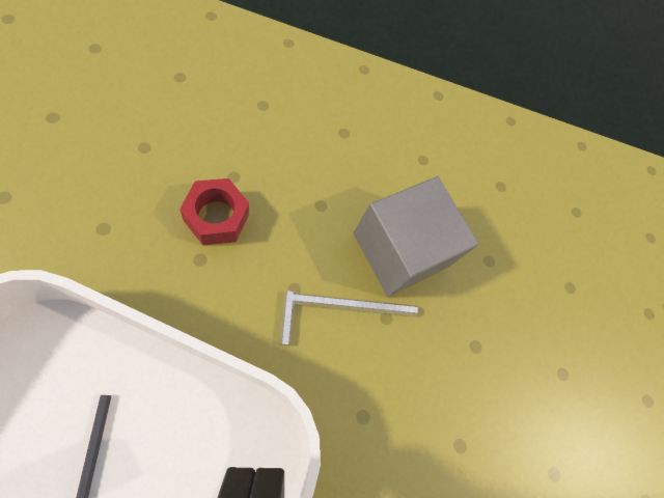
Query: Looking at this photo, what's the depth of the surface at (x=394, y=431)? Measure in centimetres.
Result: 19.9cm
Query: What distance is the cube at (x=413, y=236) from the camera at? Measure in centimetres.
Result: 19.2cm
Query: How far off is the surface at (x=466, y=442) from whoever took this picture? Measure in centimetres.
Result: 20.2cm
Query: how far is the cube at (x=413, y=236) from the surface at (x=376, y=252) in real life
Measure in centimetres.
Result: 2.3cm
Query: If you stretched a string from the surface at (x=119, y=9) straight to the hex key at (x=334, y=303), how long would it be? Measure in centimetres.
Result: 19.1cm
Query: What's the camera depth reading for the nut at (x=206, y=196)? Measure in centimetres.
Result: 21.2cm
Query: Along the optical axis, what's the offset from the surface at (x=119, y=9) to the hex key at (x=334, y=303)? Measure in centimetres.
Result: -3.8cm
